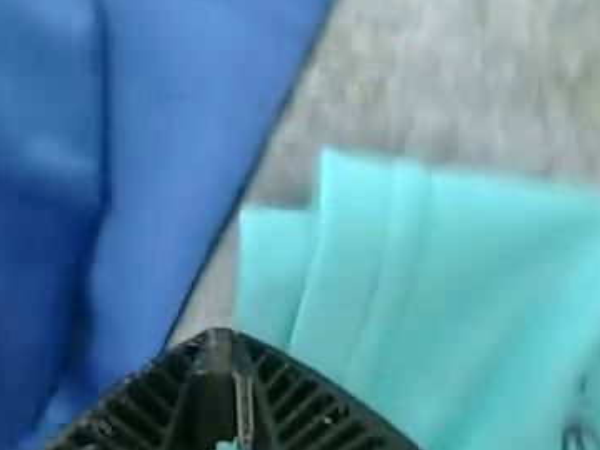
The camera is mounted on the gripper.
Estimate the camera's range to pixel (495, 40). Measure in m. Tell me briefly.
From where the picture was taken, pixel (495, 40) is about 0.135 metres away.

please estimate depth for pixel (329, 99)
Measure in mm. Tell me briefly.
Pixel (329, 99) appears at a camera distance of 134 millimetres.

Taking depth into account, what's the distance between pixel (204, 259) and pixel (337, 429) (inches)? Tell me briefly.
The real-world distance between pixel (204, 259) and pixel (337, 429) is approximately 1.8 inches.

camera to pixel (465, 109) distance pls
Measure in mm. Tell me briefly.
In this image, the depth of pixel (465, 109) is roughly 137 millimetres.

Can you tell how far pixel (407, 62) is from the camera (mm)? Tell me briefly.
The range from the camera to pixel (407, 62) is 135 millimetres.

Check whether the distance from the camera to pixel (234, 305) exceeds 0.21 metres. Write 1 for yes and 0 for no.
0

